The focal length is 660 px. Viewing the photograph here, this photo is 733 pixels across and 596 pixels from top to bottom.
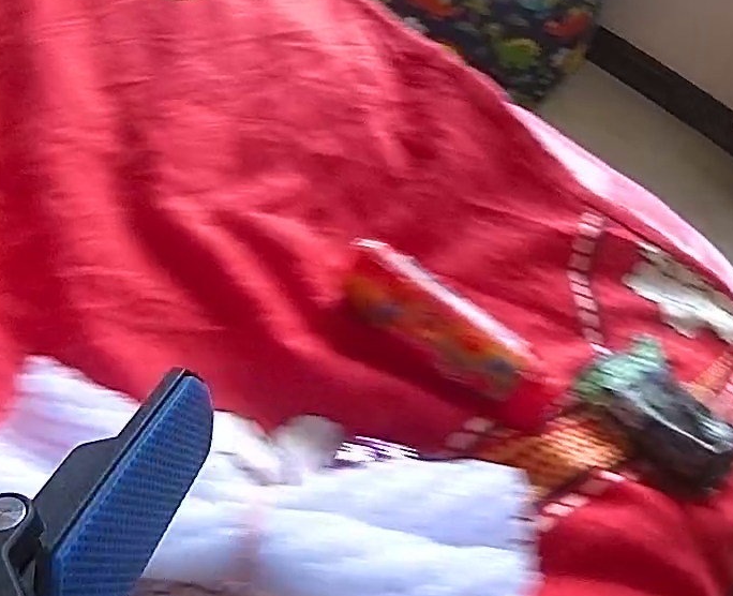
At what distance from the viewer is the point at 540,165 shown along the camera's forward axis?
1.011 ft

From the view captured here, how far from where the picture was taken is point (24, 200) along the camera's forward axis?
229 mm

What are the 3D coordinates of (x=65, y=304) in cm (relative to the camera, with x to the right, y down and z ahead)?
(-10.3, 0.5, 20.9)

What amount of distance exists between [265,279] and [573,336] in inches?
5.23

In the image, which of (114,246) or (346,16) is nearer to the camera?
(114,246)

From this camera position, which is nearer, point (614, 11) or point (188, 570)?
point (188, 570)

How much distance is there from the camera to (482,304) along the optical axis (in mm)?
277

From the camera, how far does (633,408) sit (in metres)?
0.237

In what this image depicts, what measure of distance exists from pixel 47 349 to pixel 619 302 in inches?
9.37

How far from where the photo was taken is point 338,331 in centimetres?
24.2

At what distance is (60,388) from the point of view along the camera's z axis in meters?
0.169

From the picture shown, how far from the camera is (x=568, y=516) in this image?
0.690 ft

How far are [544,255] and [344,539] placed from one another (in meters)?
0.184

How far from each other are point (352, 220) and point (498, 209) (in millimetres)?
70

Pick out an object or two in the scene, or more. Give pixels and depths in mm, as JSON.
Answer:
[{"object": "dark crumpled wrapper", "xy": [656, 427], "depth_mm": 232}, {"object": "red wrapper", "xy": [436, 336], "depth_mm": 230}, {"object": "red blanket", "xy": [45, 159], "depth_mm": 239}]

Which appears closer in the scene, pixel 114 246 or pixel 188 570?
pixel 188 570

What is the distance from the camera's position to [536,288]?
286mm

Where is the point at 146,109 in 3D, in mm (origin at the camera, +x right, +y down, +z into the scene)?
(-99, -78, 271)
